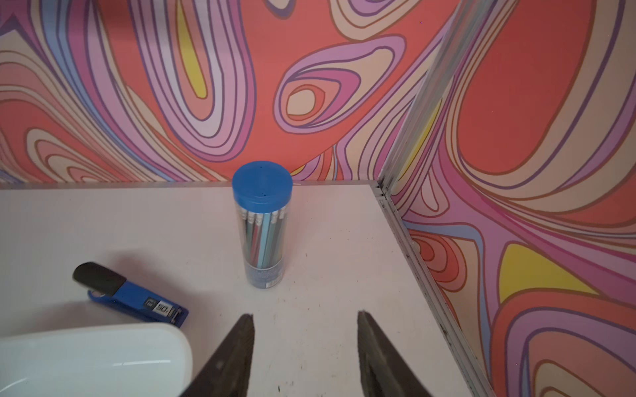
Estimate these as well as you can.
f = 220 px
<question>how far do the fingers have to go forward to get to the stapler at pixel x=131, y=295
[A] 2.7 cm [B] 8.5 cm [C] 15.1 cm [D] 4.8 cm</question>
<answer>[C]</answer>
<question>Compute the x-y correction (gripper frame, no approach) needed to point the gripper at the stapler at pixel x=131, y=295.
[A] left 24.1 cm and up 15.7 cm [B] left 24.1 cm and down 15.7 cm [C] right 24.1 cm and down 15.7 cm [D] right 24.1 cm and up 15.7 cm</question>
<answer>[B]</answer>
